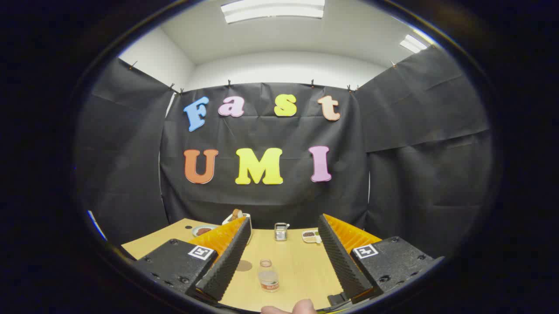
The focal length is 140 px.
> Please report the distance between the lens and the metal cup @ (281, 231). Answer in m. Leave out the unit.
0.735
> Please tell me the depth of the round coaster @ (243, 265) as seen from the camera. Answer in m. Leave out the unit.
0.439
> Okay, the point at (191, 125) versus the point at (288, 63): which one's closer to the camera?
point at (191, 125)
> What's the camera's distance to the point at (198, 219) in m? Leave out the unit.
0.933
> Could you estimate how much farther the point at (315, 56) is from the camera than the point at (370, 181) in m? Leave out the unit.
0.369
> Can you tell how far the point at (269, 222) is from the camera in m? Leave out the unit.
0.961
